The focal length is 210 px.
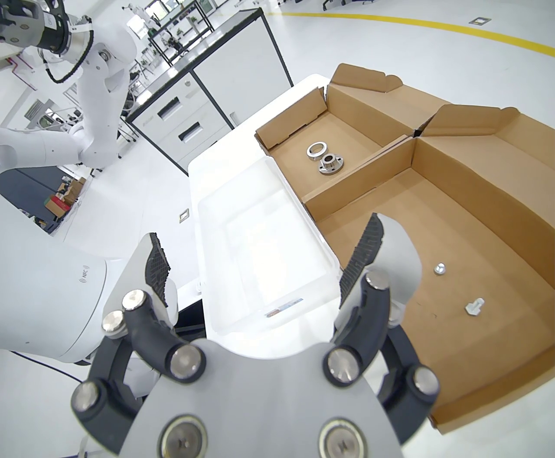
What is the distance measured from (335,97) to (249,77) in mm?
602

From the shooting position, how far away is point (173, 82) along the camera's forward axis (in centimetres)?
87.5

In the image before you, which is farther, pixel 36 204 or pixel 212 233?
pixel 36 204

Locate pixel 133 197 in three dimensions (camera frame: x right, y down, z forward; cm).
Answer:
(-180.4, -31.4, 279.8)

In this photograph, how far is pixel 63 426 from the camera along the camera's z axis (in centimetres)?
142.8

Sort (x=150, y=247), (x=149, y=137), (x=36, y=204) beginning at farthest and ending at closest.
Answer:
(x=36, y=204) > (x=149, y=137) > (x=150, y=247)

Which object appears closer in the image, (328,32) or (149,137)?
(149,137)

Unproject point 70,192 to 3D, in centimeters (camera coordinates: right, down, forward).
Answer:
(-364.6, -52.4, 376.3)

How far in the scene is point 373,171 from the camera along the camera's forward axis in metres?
0.358

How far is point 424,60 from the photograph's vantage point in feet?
4.886

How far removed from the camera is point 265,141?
593 millimetres

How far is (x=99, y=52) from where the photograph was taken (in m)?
0.357

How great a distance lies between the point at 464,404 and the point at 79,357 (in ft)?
1.947

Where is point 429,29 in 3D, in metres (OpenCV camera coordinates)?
(1.445, -1.696, 1.648)

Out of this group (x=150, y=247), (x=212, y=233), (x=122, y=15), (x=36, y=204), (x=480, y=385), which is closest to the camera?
(x=150, y=247)

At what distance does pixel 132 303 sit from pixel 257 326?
0.286 m

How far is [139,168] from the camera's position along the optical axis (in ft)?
10.836

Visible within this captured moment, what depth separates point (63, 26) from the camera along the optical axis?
0.952ft

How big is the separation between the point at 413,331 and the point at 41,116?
18.022ft

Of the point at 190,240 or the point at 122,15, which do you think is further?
the point at 122,15

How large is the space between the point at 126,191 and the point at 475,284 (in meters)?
3.675

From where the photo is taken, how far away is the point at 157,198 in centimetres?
242.9

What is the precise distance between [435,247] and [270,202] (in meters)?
0.328
